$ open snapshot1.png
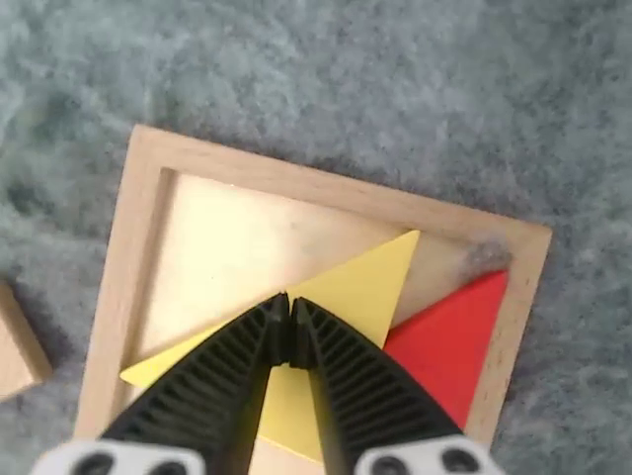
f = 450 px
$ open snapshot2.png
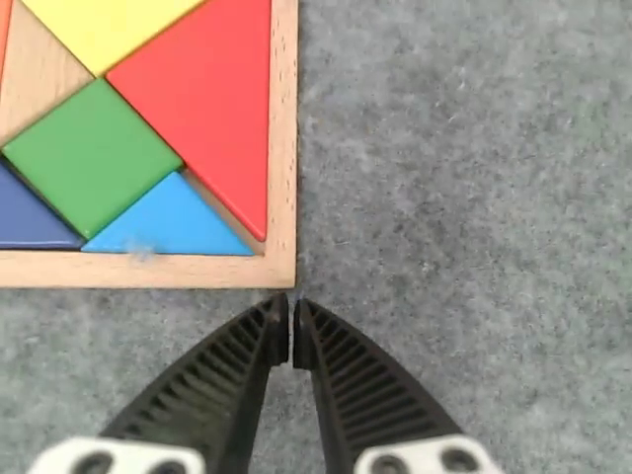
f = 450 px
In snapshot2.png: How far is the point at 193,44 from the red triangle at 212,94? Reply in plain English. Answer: Estimated: 17 millimeters.
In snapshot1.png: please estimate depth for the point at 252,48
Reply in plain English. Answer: About 127 millimeters.
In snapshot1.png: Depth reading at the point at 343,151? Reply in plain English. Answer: 131 millimeters or so.
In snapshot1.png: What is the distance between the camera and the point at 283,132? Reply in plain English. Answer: I'd say 130 millimeters.
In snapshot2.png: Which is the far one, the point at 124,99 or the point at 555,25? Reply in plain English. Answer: The point at 555,25 sits farther back.
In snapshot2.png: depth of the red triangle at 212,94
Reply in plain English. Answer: The red triangle at 212,94 sits about 142 millimeters away.
